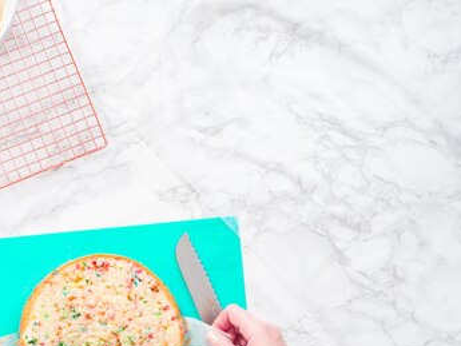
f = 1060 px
[request] Does a 36 mm opening suffice to grasp the knife blade at (x=197, y=281) across its width?
[reply] yes
[request] how far away is the knife blade at (x=197, y=281) from the camera in this shot
[mm]
[reply] 1103 mm
[request] how far apart the round funfetti cake at (x=102, y=338) and the knife blade at (x=197, y=281)
[mm]
[reply] 140 mm
[request] Tell me the distance from the viewpoint to the round funfetti cake at (x=102, y=338). [mm]
[reply] 1018 mm
